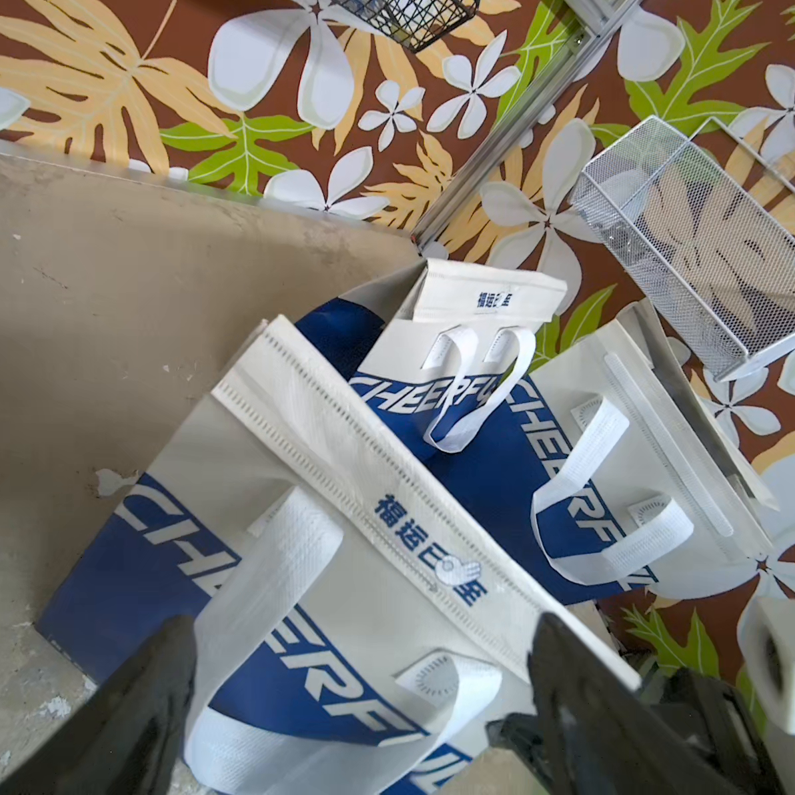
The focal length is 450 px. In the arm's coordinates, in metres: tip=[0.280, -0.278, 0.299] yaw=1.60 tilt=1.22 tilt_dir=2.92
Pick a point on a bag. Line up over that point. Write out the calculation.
Bag: at (366, 623)
Where the gripper would land: (209, 694)
Offset right in the picture ≈ 0.049 m
Offset up in the picture ≈ 0.023 m
Picture right, in the arm's axes = (cos(yaw), sin(yaw)) = (cos(1.60), sin(1.60)) = (-0.029, 1.000)
Picture up, in the arm's axes = (-sin(yaw), cos(yaw)) = (-1.000, -0.029)
Move = offset right × picture right + offset up × picture up = 0.049 × (-0.029, 1.000) + 0.023 × (-1.000, -0.029) = (-0.024, 0.048) m
Target = tip + move = (0.280, -0.278) + (-0.024, 0.048) = (0.256, -0.230) m
Distance to move = √((-0.024)² + 0.048²) = 0.054 m
Lined up before moving (within 0.02 m)? 0.054 ≥ 0.02, so no
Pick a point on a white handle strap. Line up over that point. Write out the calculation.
White handle strap: at (468, 426)
Where the gripper would land: (209, 694)
Offset right in the picture ≈ 0.207 m
Offset up in the picture ≈ 0.212 m
Picture right, in the arm's axes = (cos(yaw), sin(yaw)) = (cos(1.60), sin(1.60)) = (-0.029, 1.000)
Picture up, in the arm's axes = (-sin(yaw), cos(yaw)) = (-1.000, -0.029)
Move = offset right × picture right + offset up × picture up = 0.207 × (-0.029, 1.000) + 0.212 × (-1.000, -0.029) = (-0.218, 0.201) m
Target = tip + move = (0.280, -0.278) + (-0.218, 0.201) = (0.062, -0.077) m
Distance to move = √((-0.218)² + 0.201²) = 0.297 m
Lined up before moving (within 0.02 m)? 0.297 ≥ 0.02, so no
